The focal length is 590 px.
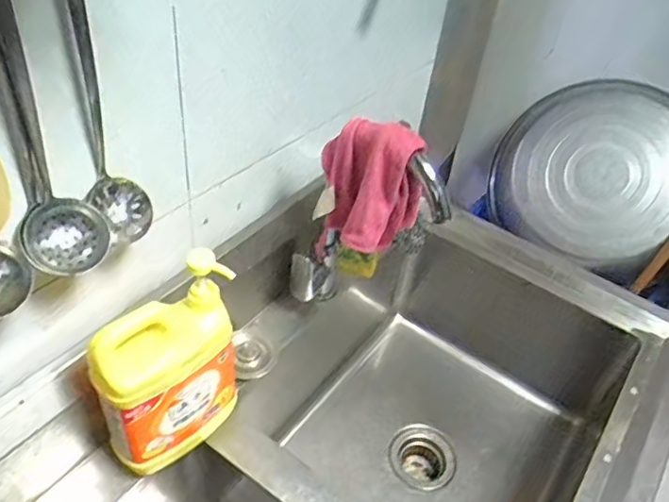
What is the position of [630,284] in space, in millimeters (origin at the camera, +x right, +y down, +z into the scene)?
(1068, 121, 2119)

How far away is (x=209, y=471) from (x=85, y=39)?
0.546 m

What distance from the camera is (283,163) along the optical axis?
85.5 cm

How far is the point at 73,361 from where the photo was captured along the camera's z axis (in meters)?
0.627

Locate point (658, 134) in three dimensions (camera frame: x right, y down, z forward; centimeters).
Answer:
(86.0, -31.0, 156.1)

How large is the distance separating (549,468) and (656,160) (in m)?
1.022

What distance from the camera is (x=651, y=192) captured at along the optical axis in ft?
5.769

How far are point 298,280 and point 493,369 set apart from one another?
0.520 m

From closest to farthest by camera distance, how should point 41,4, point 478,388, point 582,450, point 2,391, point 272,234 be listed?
point 41,4, point 2,391, point 272,234, point 582,450, point 478,388

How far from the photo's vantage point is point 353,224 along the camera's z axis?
0.700 m

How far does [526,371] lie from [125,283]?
2.671 ft

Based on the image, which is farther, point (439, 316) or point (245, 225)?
point (439, 316)

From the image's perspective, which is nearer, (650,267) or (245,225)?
(245,225)

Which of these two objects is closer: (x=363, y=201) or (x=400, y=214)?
(x=363, y=201)

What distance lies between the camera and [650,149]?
5.238ft

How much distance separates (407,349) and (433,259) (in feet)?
0.777

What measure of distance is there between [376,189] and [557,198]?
1252mm

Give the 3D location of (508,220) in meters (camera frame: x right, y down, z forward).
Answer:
(0.575, -0.102, 1.945)

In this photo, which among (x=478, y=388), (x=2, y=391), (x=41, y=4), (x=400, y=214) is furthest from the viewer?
(x=478, y=388)

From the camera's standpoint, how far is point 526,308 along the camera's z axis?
3.388 feet

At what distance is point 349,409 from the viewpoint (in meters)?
1.141

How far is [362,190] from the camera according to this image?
0.677 meters

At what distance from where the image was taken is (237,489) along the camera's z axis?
757mm
